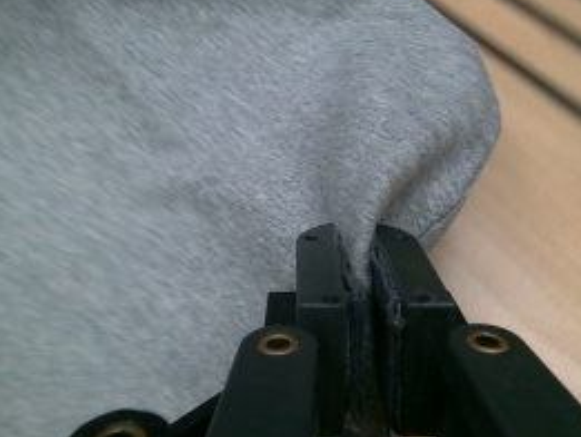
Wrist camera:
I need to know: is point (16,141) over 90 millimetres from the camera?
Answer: Yes.
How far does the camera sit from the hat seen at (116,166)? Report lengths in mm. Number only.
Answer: 181
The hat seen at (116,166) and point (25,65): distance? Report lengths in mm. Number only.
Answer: 70
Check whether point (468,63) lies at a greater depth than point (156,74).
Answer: No.
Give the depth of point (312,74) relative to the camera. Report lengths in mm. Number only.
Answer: 178
